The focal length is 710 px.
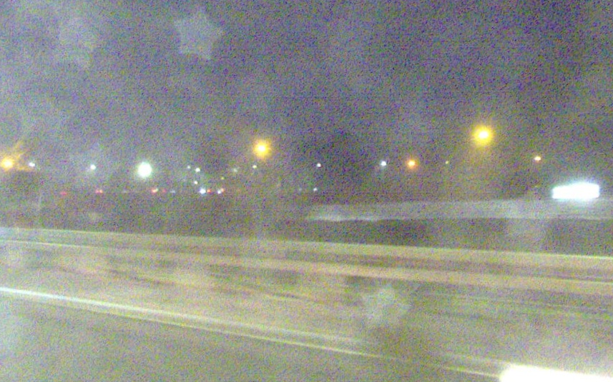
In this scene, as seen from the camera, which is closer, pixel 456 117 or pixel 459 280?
pixel 459 280

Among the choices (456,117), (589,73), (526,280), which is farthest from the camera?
(456,117)

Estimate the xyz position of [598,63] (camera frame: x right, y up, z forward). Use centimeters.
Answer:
(478, 203, 1176)

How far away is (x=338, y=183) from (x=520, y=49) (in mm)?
4215

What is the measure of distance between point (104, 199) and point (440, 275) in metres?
12.1

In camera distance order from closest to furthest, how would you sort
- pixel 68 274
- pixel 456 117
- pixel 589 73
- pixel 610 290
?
1. pixel 610 290
2. pixel 68 274
3. pixel 589 73
4. pixel 456 117

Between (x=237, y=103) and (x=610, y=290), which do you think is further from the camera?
(x=237, y=103)

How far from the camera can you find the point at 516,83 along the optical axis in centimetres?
1249

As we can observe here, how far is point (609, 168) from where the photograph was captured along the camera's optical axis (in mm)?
11789

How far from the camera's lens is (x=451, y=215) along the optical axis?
40.1ft

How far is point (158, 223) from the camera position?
51.4 feet

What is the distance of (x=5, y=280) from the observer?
403 inches

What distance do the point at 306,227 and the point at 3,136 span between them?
17065mm

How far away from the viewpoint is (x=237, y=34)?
2.42 m

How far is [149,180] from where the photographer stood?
16.3 meters

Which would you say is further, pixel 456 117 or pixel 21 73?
pixel 456 117

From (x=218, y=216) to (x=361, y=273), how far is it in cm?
967

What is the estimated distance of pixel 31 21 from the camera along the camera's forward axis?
2747mm

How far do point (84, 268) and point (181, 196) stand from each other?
445 centimetres

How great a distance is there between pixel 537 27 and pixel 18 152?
71.1 feet

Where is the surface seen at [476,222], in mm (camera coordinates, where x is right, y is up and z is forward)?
(2572, -465, 10925)

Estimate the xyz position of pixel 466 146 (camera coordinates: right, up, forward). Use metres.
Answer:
(3.01, 0.82, 13.48)

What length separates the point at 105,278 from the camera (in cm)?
1008
